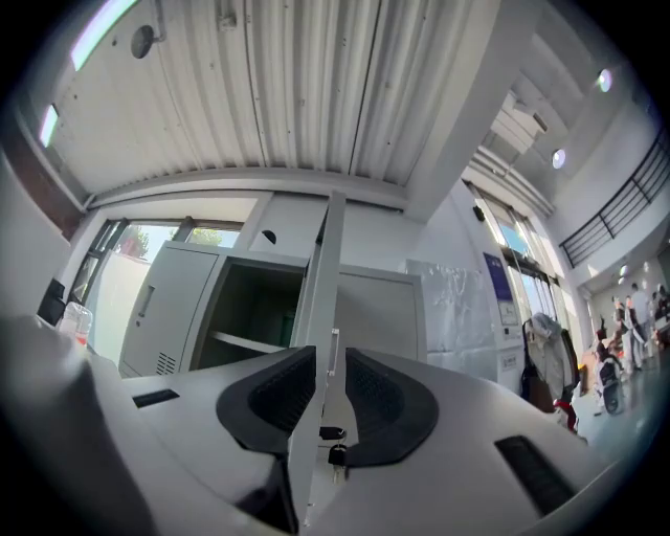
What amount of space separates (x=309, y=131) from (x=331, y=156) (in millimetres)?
257

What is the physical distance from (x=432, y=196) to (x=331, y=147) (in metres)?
0.851

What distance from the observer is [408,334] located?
36.3 cm

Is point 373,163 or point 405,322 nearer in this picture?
point 405,322

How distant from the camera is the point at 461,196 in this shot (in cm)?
158.6

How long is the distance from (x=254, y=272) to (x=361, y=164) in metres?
1.194

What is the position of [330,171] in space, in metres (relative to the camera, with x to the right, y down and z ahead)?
(-0.016, -0.836, 1.208)

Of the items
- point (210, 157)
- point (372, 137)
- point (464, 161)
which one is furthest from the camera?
point (210, 157)

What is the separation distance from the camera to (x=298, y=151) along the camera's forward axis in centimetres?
107.7

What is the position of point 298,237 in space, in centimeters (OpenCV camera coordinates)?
(-22.1, -22.0, 102.7)

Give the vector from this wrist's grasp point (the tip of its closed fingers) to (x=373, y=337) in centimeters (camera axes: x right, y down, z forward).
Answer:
(10.5, 10.8, 24.8)

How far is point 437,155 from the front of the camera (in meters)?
0.766

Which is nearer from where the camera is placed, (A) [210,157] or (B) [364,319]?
(B) [364,319]

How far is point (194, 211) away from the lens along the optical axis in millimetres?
1270

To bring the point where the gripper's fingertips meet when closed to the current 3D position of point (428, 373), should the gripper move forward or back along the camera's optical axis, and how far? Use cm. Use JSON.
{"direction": "back", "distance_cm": 4.4}

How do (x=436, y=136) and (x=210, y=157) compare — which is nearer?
(x=436, y=136)

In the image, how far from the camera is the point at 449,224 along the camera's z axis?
1275 millimetres

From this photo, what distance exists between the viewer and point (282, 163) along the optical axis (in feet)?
3.845

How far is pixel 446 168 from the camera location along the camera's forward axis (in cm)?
79.7

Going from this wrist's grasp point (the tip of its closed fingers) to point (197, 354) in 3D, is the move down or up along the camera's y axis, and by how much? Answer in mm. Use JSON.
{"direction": "down", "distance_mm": 162}

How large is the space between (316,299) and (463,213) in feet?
6.748

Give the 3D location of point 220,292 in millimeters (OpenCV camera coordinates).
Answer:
(-319, 64, 396)

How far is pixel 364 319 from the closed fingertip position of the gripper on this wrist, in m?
0.289

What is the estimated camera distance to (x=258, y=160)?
1133 mm

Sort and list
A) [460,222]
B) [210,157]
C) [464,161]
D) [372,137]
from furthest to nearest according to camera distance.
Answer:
1. [460,222]
2. [210,157]
3. [372,137]
4. [464,161]

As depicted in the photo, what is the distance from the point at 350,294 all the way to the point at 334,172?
1199 mm

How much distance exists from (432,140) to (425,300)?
107.9 cm
